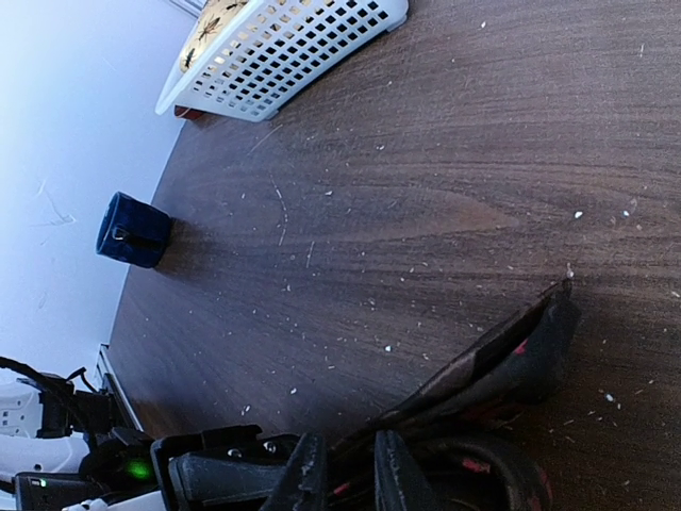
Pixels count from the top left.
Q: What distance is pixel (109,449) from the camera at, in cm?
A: 19.1
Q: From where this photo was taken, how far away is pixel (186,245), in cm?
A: 39.6
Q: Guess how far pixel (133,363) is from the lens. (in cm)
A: 42.2
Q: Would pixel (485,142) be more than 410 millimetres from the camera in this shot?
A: No
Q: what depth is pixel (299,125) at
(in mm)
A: 306
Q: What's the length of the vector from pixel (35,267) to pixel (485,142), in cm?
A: 70.8
